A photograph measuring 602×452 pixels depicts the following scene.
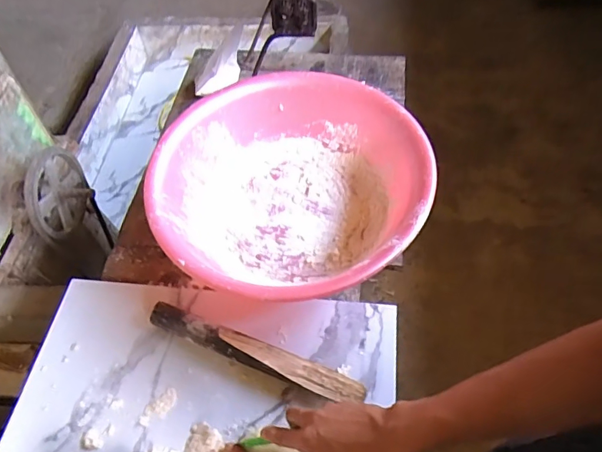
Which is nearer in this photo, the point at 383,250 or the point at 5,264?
the point at 383,250

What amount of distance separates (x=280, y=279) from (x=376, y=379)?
20.3 centimetres

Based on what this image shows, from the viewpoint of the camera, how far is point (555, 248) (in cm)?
174.4

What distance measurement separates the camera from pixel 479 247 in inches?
69.25

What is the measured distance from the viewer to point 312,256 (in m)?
0.726

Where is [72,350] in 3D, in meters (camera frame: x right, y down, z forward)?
(-0.322, 0.175, 0.655)

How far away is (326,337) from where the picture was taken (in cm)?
64.2

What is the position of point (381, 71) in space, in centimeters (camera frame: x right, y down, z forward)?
(17.3, -33.1, 100.2)

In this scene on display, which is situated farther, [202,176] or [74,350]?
[202,176]

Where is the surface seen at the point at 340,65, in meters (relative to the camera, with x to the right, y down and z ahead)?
(0.086, -0.351, 1.021)

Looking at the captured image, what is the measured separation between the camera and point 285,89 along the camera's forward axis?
2.660 feet

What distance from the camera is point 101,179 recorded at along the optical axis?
1.884 metres

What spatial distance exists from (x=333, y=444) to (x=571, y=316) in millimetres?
1444

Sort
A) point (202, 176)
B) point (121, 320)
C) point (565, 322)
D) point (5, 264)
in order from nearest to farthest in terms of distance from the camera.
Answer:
point (121, 320)
point (202, 176)
point (5, 264)
point (565, 322)

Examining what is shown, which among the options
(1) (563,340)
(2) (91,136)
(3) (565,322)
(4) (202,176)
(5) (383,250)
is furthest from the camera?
(2) (91,136)

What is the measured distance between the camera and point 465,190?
6.151 ft

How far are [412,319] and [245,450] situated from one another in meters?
1.057

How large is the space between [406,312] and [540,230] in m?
0.673

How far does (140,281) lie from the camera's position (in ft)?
2.386

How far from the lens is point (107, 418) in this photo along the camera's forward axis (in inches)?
23.58

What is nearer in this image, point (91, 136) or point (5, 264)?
point (5, 264)

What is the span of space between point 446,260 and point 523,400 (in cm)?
138.1

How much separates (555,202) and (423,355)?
2.845 ft
